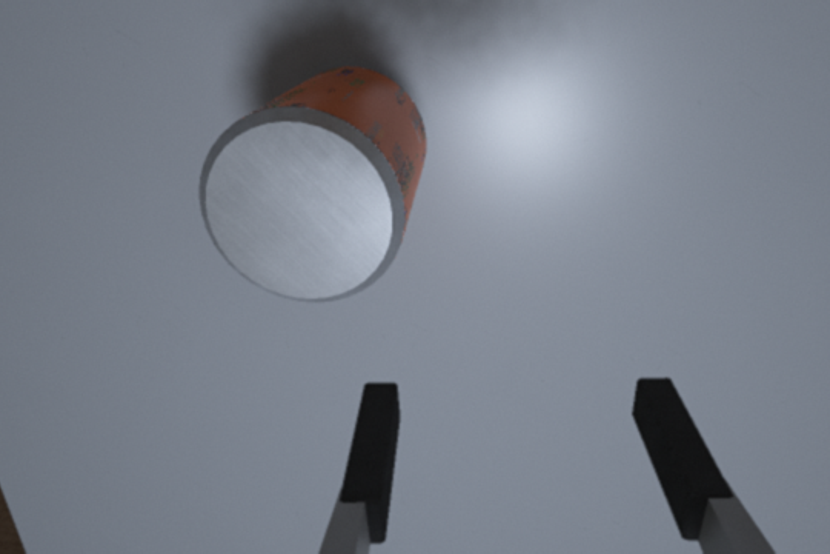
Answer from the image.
(1) Please report the left/right offset of the can located at [317, 185] from the gripper. In centimeters, please.
Solution: left: 5.9
(2) Figure out the three-component gripper-frame offset to pixel [555, 479]. In centimeters, please.
Solution: right: 6.1, down: 24.0 and forward: 20.6
(3) What lateral correction lines the TCP up with pixel [606, 402], in centimeters?
Solution: right: 8.7
(4) I want to know how far the can located at [317, 185] is from the camera. In centimeters, please.
Solution: 19.8
(5) What forward distance along the tool axis separates the fingertips from pixel [606, 402], in centimeters?
Solution: 20.6
